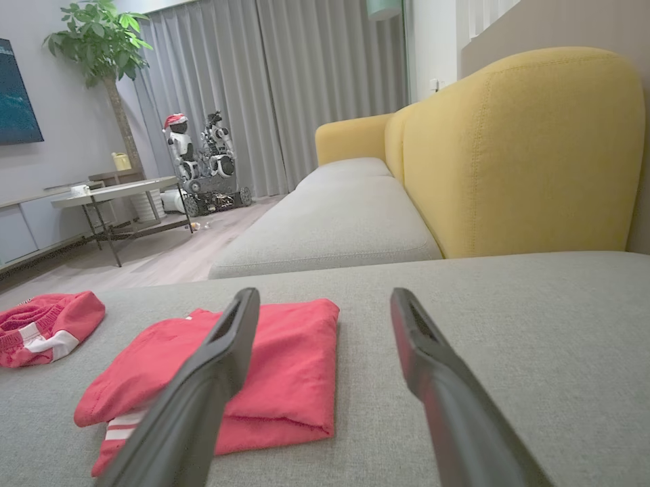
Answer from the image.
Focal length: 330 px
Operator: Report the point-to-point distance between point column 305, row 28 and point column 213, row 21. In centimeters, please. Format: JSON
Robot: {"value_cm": 95}
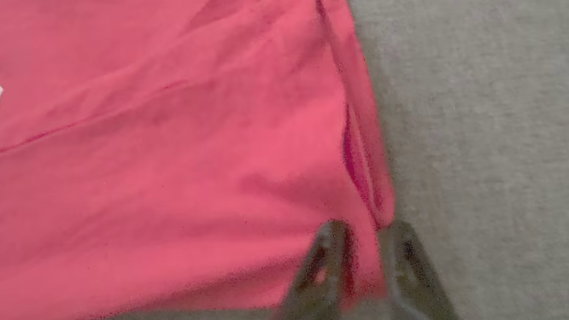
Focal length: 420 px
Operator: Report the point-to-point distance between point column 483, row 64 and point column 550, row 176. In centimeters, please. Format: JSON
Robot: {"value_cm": 4}
